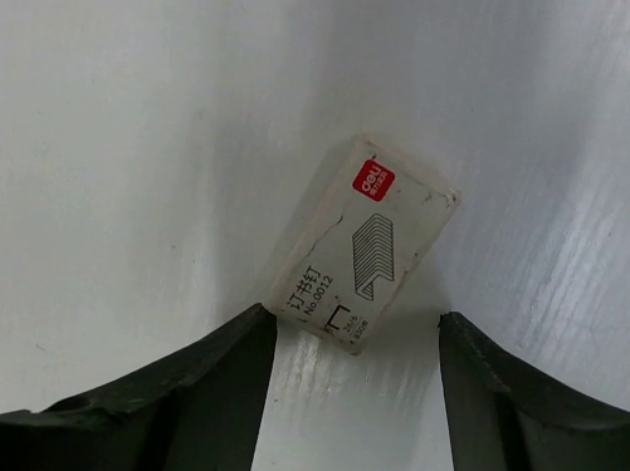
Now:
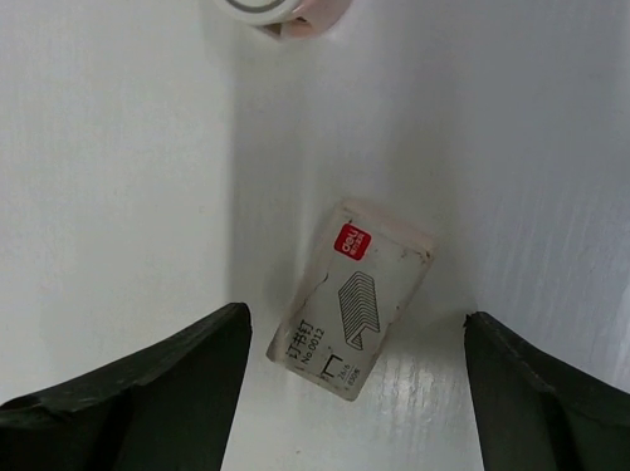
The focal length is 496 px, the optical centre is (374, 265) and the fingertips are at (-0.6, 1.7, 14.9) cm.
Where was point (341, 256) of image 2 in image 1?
[359, 196]
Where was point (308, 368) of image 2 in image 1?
[311, 320]
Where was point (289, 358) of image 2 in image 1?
[291, 308]
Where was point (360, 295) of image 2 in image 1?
[376, 240]
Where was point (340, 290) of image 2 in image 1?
[354, 234]
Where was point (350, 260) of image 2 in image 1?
[369, 201]
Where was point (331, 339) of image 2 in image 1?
[339, 288]
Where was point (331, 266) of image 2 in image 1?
[347, 207]
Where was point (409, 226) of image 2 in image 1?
[430, 168]
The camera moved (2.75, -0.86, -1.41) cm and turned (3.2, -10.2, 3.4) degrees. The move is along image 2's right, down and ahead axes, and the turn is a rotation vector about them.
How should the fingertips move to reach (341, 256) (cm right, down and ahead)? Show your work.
Same point in image 1: (359, 196)
Lens distortion: small
Corrected for the turn = (359, 196) rotated by (-3.2, 10.2, -3.4) degrees = (444, 222)
Shift in x = 444 − 341 = 103 px
Pixels from centre = 444 − 374 = 70 px
Depth = (focal length × move right − pixels from centre × move ahead) / shift = (496 × 2.75 − 70 × (-1.41)) / 103 = (1364 − (-98.7)) / 103 = 1462.7 / 103 = 14.2 cm
Right of the camera = (x − centre x) × depth / focal length = (341 − 374) × 14.2 / 496 = -0.9 cm
Down from the camera = (y − centre y) × depth / focal length = (256 − 265) × 14.2 / 496 = -0.3 cm
Offset = (right, down, depth) − fingertips = (-0.9, -0.3, 14.2) − (-0.6, 1.7, 14.9) = (-0.3, -2.0, -0.7) cm
Would closing now pinch that exact spot? maybe
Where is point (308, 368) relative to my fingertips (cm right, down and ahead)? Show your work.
Same point in image 1: (311, 320)
Lens distortion: small
Corrected for the turn = (311, 320) rotated by (-3.2, 10.2, -3.4) degrees = (404, 349)
Shift in x = 404 − 308 = 96 px
Pixels from centre = 404 − 374 = 30 px
Depth = (focal length × move right − pixels from centre × move ahead) / shift = (496 × 2.75 − 30 × (-1.41)) / 96 = (1364 − (-42.3)) / 96 = 1406.3 / 96 = 14.6 cm
Right of the camera = (x − centre x) × depth / focal length = (308 − 374) × 14.6 / 496 = -1.9 cm
Down from the camera = (y − centre y) × depth / focal length = (368 − 265) × 14.6 / 496 = 3.0 cm
Offset = (right, down, depth) − fingertips = (-1.9, 3.0, 14.6) − (-0.6, 1.7, 14.9) = (-1.3, 1.3, -0.3) cm
Would closing now pinch that exact spot? yes
